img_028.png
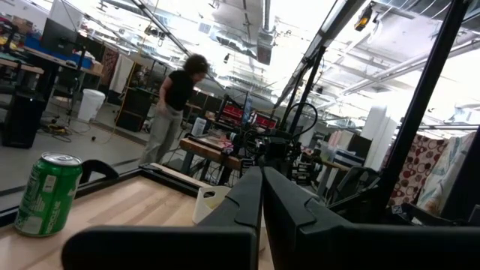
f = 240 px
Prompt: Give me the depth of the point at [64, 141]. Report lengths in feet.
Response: 11.3

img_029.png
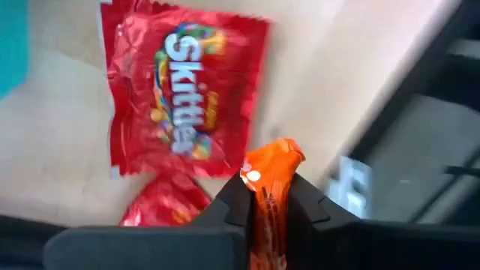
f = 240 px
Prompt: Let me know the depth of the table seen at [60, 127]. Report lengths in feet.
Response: 0.4

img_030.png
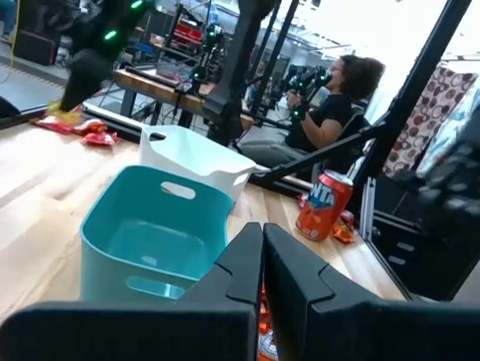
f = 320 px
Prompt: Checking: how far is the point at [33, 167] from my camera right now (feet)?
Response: 1.6

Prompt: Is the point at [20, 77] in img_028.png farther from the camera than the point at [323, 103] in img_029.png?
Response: yes

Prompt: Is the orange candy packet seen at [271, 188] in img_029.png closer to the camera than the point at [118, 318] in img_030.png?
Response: no

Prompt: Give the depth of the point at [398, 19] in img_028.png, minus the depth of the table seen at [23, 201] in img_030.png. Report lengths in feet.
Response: 8.9

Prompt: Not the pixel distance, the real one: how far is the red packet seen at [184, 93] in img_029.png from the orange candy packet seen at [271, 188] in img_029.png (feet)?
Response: 0.2

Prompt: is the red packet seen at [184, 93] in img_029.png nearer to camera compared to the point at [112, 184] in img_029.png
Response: yes

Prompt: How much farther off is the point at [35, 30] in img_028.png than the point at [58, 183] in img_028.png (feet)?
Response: 11.0

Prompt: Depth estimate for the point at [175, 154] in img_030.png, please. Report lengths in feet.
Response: 2.2

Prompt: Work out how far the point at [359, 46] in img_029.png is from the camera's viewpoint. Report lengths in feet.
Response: 0.4

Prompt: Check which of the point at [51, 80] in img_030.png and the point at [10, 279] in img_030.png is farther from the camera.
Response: point at [51, 80] in img_030.png

